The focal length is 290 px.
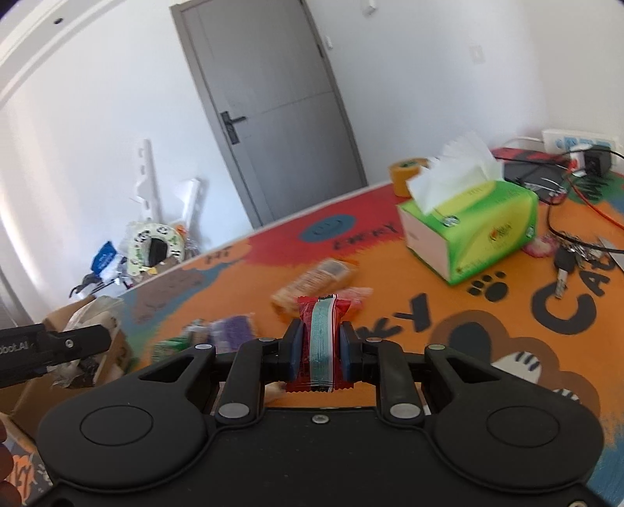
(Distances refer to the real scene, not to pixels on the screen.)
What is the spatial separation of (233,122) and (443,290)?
5.966 feet

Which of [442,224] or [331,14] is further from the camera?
[331,14]

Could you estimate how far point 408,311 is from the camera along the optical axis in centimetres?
25.5

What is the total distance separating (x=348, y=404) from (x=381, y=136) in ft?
4.98

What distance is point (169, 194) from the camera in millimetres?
1758

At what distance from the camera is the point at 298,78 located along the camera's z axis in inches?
65.29

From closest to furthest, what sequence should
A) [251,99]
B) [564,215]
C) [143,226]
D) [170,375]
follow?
[170,375] < [564,215] < [143,226] < [251,99]

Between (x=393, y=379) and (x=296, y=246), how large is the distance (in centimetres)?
38.8

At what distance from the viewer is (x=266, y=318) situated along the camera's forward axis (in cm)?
31.8

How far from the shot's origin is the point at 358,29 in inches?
41.87

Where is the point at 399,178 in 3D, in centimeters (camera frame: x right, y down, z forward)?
(13.9, -13.9, 48.6)

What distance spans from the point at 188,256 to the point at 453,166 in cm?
178.2

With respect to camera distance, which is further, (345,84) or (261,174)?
(261,174)

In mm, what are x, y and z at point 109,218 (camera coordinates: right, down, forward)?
(-1528, -280, 1703)

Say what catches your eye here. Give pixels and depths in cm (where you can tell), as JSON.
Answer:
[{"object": "green packet", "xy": [172, 345], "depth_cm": 26.2}, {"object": "power strip", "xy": [577, 142]}, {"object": "purple packet", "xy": [230, 331], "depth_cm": 26.4}]

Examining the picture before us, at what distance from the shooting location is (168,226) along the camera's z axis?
1.55 m

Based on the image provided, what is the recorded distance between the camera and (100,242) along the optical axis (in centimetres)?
174.3

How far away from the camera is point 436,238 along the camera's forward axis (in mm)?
253
